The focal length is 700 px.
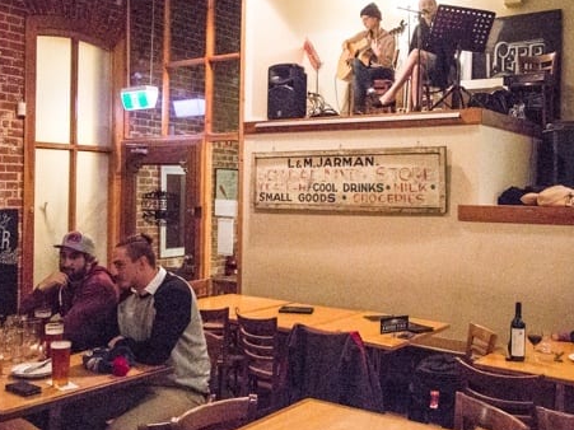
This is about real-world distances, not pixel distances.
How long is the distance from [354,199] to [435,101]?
1.51 metres

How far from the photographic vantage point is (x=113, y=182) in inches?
287

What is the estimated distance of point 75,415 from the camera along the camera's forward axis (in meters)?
3.51

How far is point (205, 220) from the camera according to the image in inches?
261

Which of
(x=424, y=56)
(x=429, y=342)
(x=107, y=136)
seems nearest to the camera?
(x=429, y=342)

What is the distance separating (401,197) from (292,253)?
120cm

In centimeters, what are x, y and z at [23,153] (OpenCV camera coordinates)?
(-236, -56, 637)

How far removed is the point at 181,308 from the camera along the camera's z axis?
3451mm

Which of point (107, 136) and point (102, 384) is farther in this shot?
point (107, 136)

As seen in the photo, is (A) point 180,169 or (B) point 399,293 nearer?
(B) point 399,293

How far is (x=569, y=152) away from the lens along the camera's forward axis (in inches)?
225

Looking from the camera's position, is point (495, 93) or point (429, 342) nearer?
point (429, 342)

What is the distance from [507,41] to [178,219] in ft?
12.4

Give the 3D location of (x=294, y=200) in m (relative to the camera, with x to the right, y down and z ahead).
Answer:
(0.07, -0.13, 6.03)

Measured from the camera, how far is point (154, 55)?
7362 millimetres

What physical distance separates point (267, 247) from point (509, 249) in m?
2.22

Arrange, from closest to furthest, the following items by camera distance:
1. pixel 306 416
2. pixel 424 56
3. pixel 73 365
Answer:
pixel 306 416, pixel 73 365, pixel 424 56

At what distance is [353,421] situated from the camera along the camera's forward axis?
8.77 ft

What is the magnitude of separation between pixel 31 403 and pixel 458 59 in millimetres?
4915

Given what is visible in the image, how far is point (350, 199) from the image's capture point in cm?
569

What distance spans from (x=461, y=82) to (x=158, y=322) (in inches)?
186

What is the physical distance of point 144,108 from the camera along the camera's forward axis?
6.79m

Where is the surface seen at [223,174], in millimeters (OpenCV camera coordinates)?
(-669, -426, 7440)
